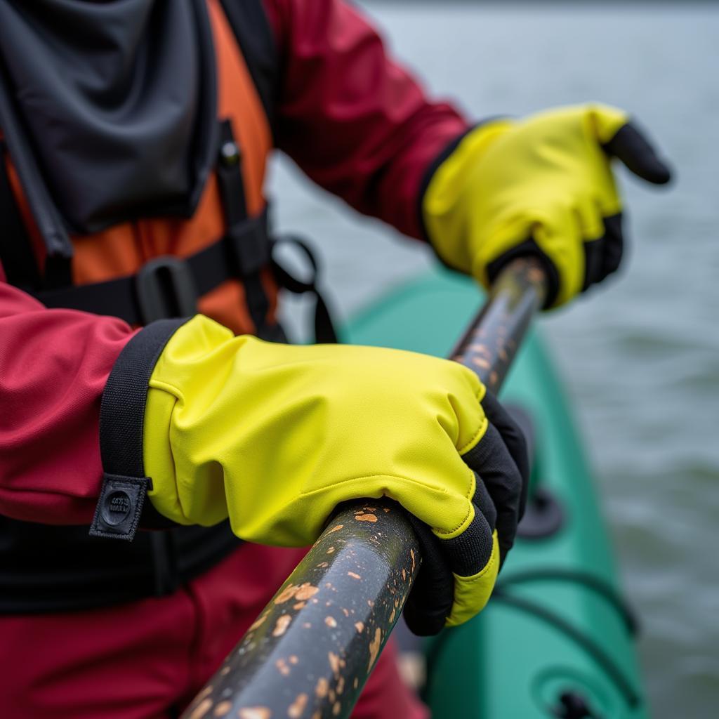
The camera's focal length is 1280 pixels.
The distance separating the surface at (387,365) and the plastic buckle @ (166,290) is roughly 212mm.
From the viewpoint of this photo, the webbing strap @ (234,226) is 806mm away.
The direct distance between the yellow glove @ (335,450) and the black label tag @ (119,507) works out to 110mm.
